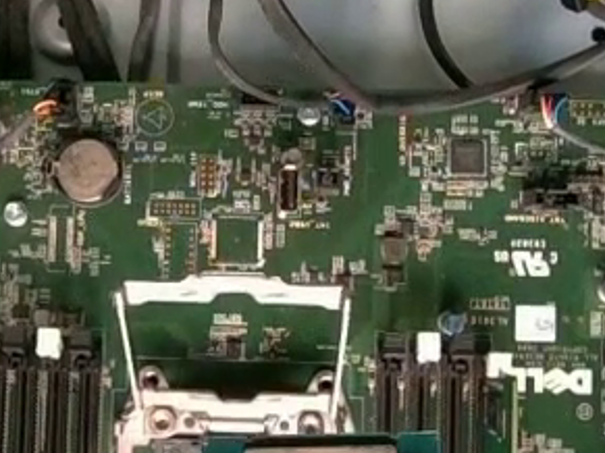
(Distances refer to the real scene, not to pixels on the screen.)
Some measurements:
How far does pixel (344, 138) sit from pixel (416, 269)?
They're about 2 inches apart.

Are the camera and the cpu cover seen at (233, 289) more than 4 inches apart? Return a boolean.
True

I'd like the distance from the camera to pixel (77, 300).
Roughly 10 inches.

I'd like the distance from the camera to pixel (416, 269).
The camera is 11 inches from pixel (416, 269).

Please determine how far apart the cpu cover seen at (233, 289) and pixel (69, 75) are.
It's about 4 inches.

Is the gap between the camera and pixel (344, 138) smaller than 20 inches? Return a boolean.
True

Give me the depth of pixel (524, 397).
Depth: 10 inches.

